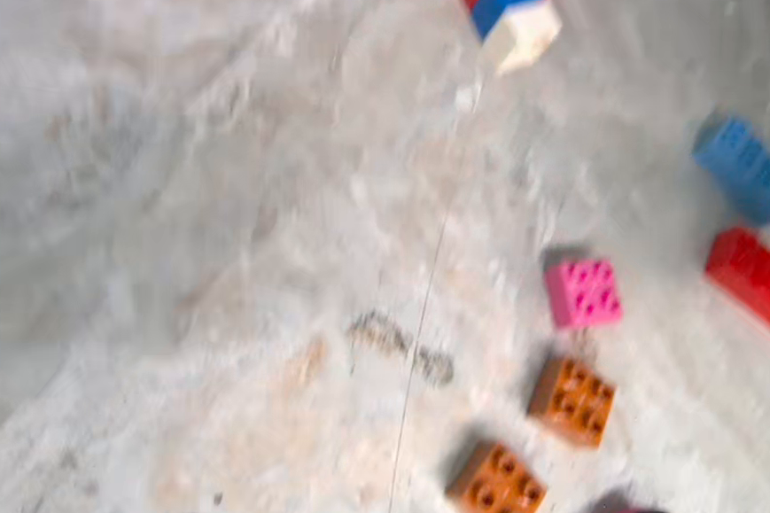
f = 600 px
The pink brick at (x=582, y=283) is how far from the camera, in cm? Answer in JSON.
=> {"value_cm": 31.2}
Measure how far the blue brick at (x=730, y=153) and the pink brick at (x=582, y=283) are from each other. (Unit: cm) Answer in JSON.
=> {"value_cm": 14.8}
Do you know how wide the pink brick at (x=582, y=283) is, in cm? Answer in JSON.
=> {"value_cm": 3.5}
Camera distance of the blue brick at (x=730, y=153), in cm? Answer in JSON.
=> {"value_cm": 37.9}
